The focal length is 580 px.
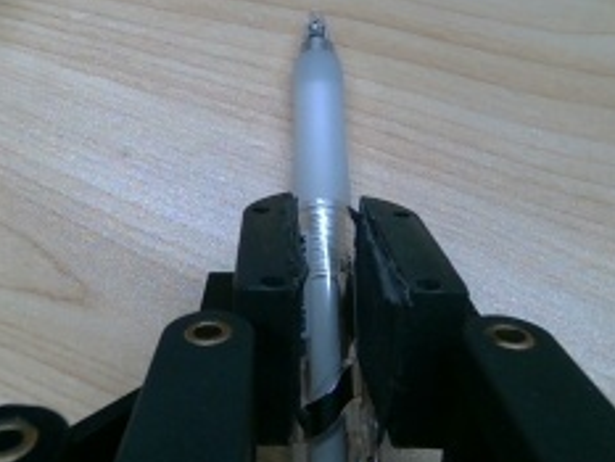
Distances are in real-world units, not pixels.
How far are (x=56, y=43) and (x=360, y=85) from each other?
75mm

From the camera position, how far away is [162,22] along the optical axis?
0.142 m

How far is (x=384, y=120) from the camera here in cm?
13.3

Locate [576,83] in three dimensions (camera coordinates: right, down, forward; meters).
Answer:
(0.065, -0.036, 0.141)

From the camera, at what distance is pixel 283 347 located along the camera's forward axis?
0.251ft

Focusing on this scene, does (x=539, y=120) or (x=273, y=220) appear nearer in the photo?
(x=273, y=220)

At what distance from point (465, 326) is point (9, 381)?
0.080 m

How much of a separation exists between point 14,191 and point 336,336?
2.99 inches

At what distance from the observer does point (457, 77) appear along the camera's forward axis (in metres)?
0.140

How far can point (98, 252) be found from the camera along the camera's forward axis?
0.113 meters

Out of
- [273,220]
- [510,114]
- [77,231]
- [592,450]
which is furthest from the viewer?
[510,114]

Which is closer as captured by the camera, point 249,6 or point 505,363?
point 505,363

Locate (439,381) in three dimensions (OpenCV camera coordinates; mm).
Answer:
(17, 20, 76)

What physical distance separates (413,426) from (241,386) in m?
0.029

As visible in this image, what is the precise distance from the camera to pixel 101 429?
6.5cm

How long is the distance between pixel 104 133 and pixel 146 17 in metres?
0.036

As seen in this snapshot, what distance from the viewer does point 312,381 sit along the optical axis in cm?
8.7

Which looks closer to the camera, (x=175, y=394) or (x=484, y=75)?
(x=175, y=394)

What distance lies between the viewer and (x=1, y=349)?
10.3 cm

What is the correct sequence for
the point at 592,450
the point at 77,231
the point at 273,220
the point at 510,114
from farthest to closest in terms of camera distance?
the point at 510,114, the point at 77,231, the point at 273,220, the point at 592,450

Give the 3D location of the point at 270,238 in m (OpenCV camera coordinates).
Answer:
(-0.006, 0.001, 0.085)

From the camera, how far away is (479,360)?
0.221 feet

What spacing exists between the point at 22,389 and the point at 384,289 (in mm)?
68
